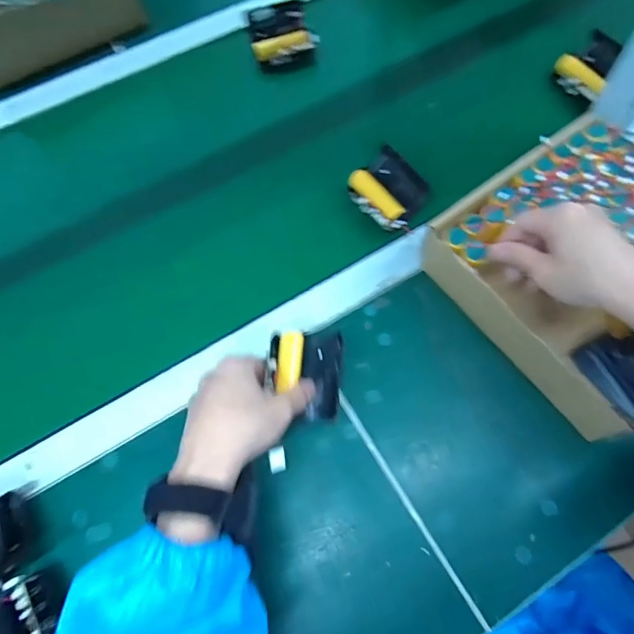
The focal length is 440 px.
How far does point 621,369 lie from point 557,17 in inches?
25.77

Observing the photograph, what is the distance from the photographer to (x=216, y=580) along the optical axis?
0.250 m

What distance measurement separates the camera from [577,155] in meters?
0.417

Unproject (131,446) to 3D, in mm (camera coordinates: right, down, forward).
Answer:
(-170, 121, 421)

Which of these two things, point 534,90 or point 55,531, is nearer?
point 55,531

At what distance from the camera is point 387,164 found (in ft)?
1.625

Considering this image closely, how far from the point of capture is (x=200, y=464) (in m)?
0.280

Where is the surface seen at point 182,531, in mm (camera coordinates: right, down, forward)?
(-76, 124, 258)

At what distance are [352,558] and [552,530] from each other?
174 mm

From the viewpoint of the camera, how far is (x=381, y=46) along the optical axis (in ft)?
2.690

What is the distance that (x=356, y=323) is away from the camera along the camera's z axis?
443 millimetres

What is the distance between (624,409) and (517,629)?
0.242 metres

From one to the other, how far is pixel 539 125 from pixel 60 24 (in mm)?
757

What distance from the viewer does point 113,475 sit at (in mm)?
411

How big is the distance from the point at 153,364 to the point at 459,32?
31.45 inches

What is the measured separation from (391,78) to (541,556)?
2.769ft

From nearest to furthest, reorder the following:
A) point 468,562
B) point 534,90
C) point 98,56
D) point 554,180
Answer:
point 468,562 → point 554,180 → point 98,56 → point 534,90

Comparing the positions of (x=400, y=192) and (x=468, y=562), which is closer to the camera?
(x=468, y=562)

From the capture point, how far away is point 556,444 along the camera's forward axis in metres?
0.390

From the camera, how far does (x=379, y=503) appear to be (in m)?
0.388

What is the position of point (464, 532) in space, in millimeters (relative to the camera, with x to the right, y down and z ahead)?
(129, 188, 375)

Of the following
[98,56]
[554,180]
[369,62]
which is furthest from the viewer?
[369,62]

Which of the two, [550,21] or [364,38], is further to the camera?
[364,38]
